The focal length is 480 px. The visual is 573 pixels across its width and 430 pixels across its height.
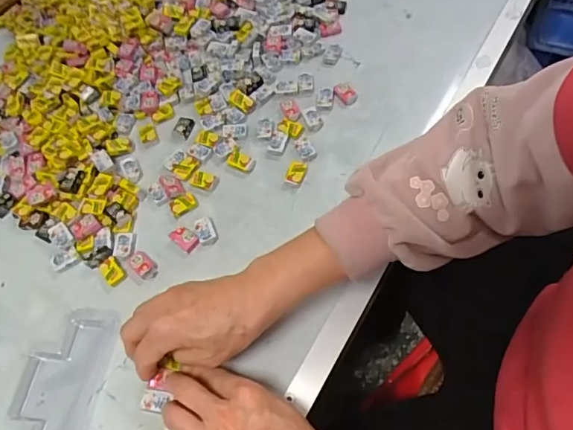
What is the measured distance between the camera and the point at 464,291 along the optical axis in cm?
50.5

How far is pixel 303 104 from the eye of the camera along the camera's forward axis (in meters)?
0.54

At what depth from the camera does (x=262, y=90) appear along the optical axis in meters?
0.55

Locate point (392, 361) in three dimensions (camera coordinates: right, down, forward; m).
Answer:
(0.225, 0.311, 0.999)

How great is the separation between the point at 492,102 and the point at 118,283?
36.1 centimetres

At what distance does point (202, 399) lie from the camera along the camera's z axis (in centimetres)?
35.8

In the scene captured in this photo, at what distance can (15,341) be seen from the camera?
0.45 meters

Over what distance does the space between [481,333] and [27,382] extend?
44.0 centimetres

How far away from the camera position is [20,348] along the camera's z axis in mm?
447

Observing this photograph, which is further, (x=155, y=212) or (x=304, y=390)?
(x=155, y=212)

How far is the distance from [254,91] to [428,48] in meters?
0.22

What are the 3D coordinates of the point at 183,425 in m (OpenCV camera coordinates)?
(-0.075, 0.155, 0.353)

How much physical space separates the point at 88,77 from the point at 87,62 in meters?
0.02

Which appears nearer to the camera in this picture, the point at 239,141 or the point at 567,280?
the point at 567,280

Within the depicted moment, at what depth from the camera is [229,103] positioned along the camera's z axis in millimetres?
544

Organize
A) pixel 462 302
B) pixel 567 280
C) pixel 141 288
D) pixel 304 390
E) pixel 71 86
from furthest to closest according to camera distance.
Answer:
1. pixel 71 86
2. pixel 462 302
3. pixel 141 288
4. pixel 304 390
5. pixel 567 280

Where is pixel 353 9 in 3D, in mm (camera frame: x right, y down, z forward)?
(85, -258, 601)

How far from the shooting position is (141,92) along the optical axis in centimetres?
56.1

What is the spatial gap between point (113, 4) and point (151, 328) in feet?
1.43

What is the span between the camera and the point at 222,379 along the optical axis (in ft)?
1.24

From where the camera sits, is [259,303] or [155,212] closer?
[259,303]

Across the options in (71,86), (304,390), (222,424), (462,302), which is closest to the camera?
(222,424)

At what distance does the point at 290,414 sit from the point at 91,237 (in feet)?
0.88
